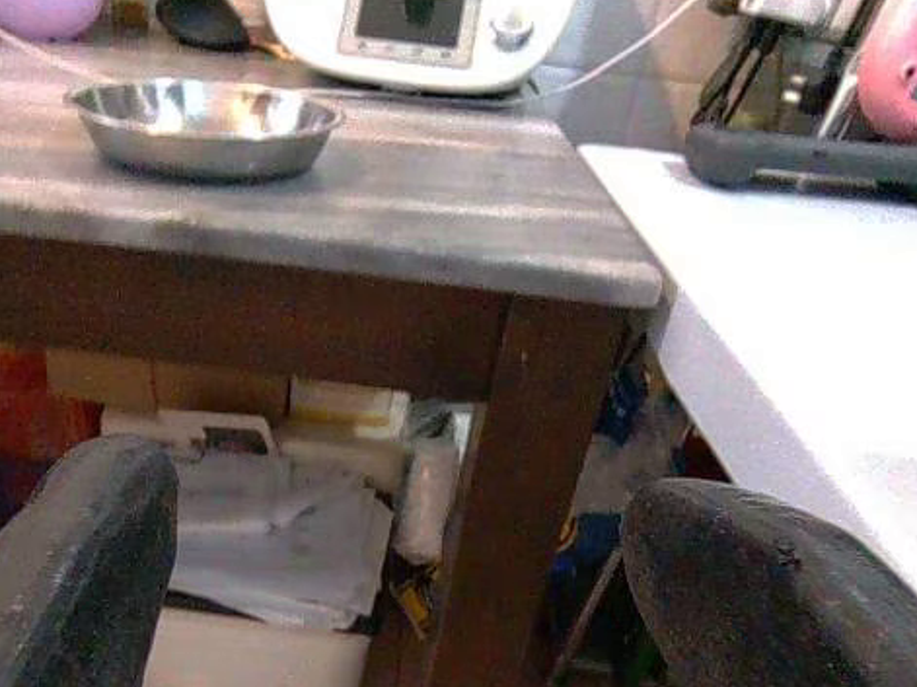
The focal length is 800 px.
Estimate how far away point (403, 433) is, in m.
1.059
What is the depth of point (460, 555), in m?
0.518
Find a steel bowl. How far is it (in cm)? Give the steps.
Location: (287, 139)
Edge pixels: (83, 121), (327, 139)
Apparent span = sqrt((327 - 83)^2 + (139 - 121)^2) = 245 px
Real span: about 13.3 cm
Distance from the camera = focal length * real span / apparent span = 800 * 13.3 / 245 = 43.4 cm
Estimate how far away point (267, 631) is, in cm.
87.4
